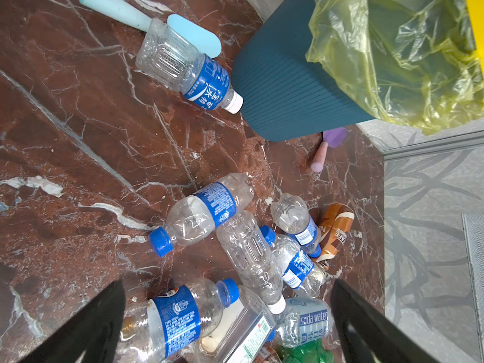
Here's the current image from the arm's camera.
As seen in the frame, on which horizontal side of the blue-labelled bottle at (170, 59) are the fingertips?
Answer: Right.
The gripper should line up with the blue label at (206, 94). Does that mean moving down or up in the image?
Answer: Up.
If the gripper heads right from where it is now, is it moving away from the blue label? (Y/N)
Answer: Y.
Which side of the white cap at (236, 103) are the jaws on in the picture, left or right?
Answer: Left.
